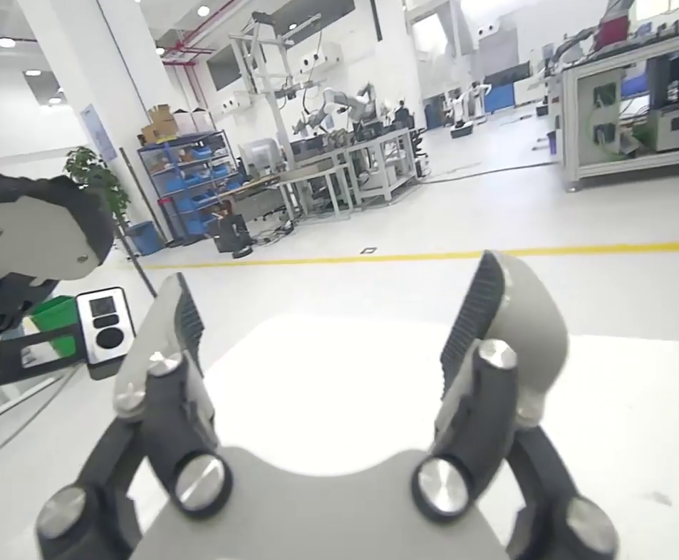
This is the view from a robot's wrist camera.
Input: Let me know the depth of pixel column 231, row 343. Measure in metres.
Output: About 1.944 metres from the camera.
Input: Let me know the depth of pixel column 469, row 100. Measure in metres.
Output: About 6.127 metres from the camera.
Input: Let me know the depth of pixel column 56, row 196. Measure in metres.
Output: About 0.151 metres from the camera.
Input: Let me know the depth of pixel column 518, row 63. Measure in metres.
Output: About 5.682 metres from the camera.
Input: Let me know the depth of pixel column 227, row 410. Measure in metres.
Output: About 0.426 metres from the camera.
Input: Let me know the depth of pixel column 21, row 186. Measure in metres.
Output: About 0.141 metres from the camera.
